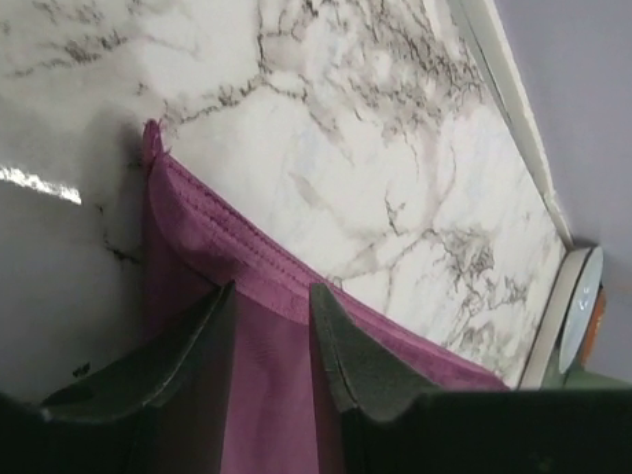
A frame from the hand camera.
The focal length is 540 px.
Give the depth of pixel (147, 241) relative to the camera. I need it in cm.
It's 12.4 centimetres away.

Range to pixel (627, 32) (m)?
Roughly 0.241 metres.

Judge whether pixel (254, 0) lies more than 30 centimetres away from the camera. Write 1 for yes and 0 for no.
0

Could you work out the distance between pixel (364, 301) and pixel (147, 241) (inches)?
It's about 4.8 inches.

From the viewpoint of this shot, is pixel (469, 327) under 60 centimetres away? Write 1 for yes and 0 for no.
1

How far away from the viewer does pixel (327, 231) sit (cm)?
Looks like 18.9 centimetres.

